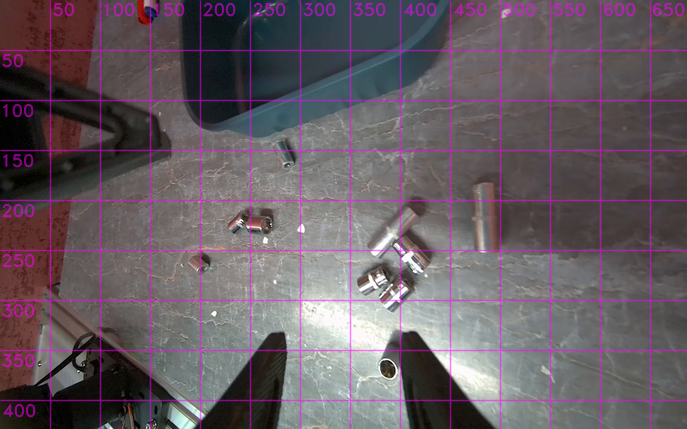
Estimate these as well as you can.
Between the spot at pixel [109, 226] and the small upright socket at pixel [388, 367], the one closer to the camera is the small upright socket at pixel [388, 367].
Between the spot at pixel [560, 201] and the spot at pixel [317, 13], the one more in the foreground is the spot at pixel [560, 201].
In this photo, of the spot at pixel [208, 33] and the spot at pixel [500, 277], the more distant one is the spot at pixel [208, 33].
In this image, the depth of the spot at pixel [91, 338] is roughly 0.373m.
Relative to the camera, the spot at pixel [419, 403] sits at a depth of 0.083m.
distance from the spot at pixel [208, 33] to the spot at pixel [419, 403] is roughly 0.347m
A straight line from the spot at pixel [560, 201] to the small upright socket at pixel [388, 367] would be 0.172m long.
